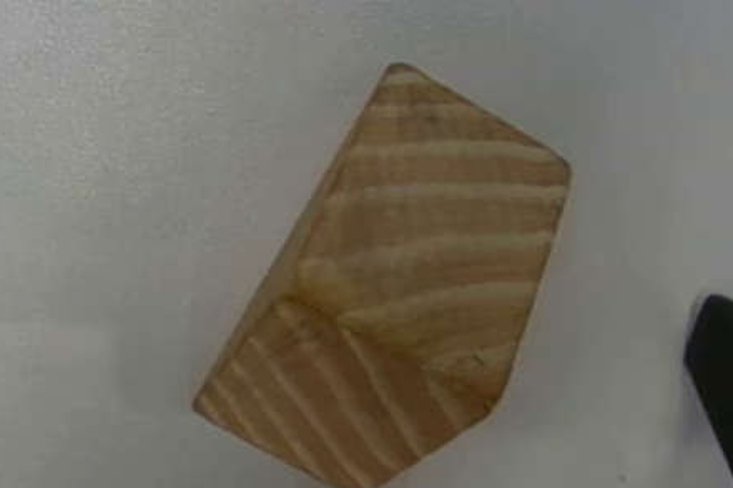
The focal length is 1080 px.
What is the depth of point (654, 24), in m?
0.116
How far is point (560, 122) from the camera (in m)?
0.120
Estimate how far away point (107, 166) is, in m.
0.125
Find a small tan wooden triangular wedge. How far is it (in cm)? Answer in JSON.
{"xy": [363, 366], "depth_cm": 11.0}
